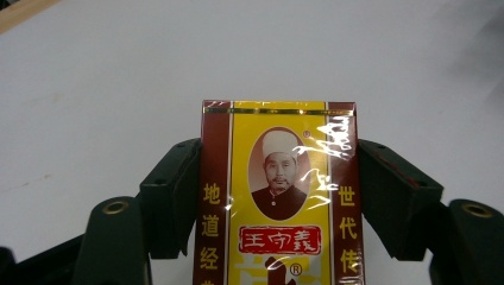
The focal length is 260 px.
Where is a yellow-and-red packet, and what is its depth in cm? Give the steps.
Pixel: (278, 222)
Edge pixels: (200, 192), (359, 192)
Apparent span = 359 - 200 = 159 px
Actual span ≈ 5.5 cm
Depth = focal length * actual span / apparent span = 260 * 5.5 / 159 = 9.0 cm
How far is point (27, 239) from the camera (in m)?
0.15
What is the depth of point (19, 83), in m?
0.21
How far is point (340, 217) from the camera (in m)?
0.09
